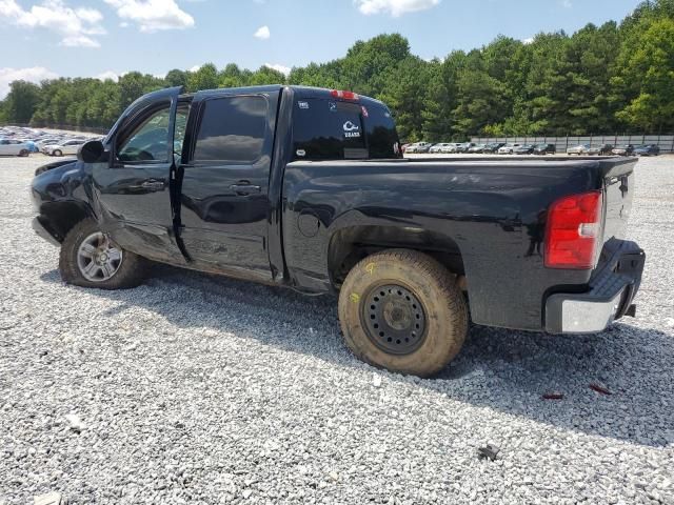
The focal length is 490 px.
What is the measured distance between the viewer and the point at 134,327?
4.20 m

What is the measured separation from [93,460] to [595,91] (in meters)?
66.7

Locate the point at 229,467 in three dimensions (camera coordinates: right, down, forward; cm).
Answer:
(-54, 108, 244)

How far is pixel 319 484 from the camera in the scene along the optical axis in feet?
7.68

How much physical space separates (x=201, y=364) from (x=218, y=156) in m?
1.71

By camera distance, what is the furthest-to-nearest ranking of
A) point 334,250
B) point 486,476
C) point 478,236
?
point 334,250, point 478,236, point 486,476

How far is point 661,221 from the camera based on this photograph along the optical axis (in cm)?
992

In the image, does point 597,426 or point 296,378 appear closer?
point 597,426

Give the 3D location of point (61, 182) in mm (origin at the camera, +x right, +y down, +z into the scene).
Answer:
(-2897, -737, 5145)

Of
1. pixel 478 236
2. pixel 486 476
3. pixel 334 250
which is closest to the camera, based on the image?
pixel 486 476

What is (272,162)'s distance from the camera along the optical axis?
12.3 feet

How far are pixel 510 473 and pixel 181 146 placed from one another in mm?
3556

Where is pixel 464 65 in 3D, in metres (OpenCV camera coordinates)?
(20.23, -29.55, 77.31)

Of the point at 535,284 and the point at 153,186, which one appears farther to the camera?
the point at 153,186

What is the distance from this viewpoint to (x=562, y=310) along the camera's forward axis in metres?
2.72

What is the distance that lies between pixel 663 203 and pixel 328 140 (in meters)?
12.2

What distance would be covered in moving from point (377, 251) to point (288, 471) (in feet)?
5.61

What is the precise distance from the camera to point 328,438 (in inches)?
106

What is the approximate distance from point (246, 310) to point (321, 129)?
1.83 m

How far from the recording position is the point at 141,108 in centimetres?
468

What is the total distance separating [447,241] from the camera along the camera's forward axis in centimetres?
318

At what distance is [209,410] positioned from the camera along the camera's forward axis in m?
2.94

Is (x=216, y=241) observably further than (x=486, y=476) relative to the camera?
Yes
